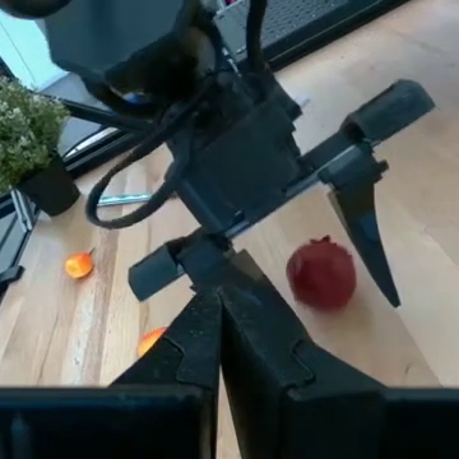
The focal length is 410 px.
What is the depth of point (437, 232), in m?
0.289
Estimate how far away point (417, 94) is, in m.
0.190
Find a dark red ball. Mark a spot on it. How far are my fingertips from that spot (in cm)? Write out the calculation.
Where the fingertips would meet: at (214, 302), depth ~ 10.9 cm
Dark red ball: at (324, 276), depth ~ 27.5 cm
Ahead = object depth - fingertip depth = 27.5 - 10.9 = 16.6 cm
Right of the fingertips ~ 8.9 cm
Down from the fingertips ~ 1.1 cm
Total distance = sqrt(ahead**2 + right**2 + down**2) = sqrt(16.6**2 + 8.9**2 + 1.1**2) = 18.9 cm
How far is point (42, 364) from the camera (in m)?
0.407
